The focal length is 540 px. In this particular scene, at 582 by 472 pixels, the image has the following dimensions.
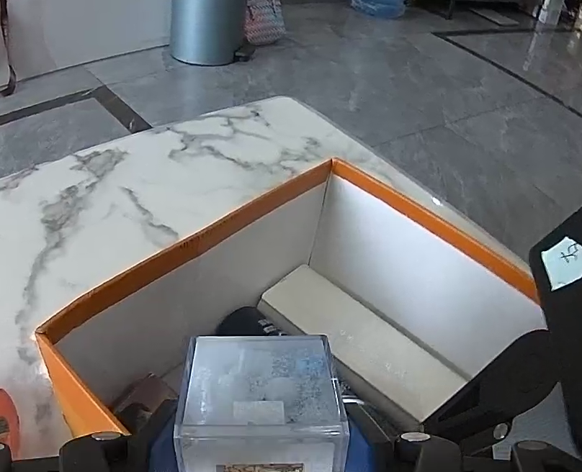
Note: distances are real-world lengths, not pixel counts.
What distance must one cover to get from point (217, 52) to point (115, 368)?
1574 mm

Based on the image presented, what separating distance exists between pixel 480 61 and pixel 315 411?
7.714 feet

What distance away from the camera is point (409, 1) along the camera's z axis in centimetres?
260.8

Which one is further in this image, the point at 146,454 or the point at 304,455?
the point at 304,455

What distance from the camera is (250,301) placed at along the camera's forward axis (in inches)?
13.93

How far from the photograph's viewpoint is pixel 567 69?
2.462 meters

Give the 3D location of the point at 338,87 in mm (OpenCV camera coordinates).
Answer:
(157, -484, 1701)

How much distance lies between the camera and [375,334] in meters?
0.351

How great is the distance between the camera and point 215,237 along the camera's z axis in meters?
0.287

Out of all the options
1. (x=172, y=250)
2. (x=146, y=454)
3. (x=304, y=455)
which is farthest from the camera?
(x=172, y=250)

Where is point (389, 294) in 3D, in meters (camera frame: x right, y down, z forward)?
(0.068, 0.040, 0.365)

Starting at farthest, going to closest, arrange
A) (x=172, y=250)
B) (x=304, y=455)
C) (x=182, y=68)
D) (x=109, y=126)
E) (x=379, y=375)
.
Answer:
(x=182, y=68) → (x=109, y=126) → (x=379, y=375) → (x=172, y=250) → (x=304, y=455)

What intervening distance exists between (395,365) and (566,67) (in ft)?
8.900

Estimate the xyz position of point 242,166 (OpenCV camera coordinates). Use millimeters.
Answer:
(-48, -70, 535)

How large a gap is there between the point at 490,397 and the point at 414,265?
0.135 m

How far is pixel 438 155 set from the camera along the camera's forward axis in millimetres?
1460

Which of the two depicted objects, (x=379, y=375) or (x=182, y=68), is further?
(x=182, y=68)

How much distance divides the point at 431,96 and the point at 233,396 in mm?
1788

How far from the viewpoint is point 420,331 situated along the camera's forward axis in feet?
1.177

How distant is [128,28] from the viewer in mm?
1657

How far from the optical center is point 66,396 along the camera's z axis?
0.221m

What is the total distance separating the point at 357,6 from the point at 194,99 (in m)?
1.329
